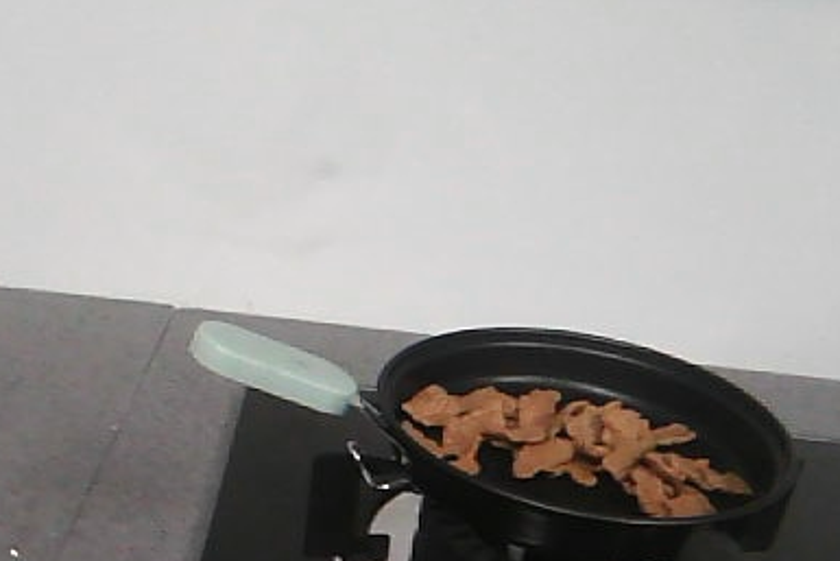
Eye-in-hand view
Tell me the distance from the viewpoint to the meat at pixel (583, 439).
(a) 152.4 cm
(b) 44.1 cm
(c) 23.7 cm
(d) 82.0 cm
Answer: b
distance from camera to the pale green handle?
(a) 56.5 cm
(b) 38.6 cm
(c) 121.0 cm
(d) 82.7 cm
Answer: b
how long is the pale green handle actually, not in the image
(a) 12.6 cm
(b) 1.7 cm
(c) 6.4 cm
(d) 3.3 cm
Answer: c
